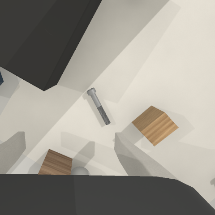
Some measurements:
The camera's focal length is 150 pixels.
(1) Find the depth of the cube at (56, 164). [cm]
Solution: approx. 15 cm
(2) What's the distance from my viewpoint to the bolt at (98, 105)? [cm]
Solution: approx. 16 cm
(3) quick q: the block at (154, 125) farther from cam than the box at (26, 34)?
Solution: yes
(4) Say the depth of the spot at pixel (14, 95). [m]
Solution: approx. 0.15 m
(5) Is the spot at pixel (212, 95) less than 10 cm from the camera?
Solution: no
